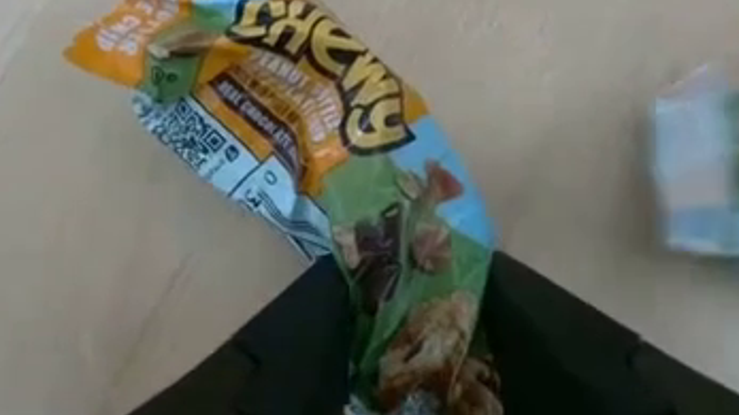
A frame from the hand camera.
Q: Which has the larger depth value, the spot at pixel (169, 377) or the spot at pixel (407, 311)?
A: spot at pixel (169, 377)
Q: Report the depth value at the spot at pixel (135, 388). Report lengths in cm. A rough figure will do.
A: 12
Q: How far away does the spot at pixel (510, 375) sit from the point where this was shot? Report lengths in cm. A rough figure will do.
A: 8
Q: the depth at the spot at pixel (548, 62)? Report lengths in cm. A rough figure will do.
A: 12
Q: camera to the spot at pixel (725, 284) distance pls
Report lengths in cm. A rough figure will do.
A: 12
Q: What's the distance from my viewpoint to the spot at pixel (441, 352)? Report lengths in cm. A rough figure will do.
A: 9
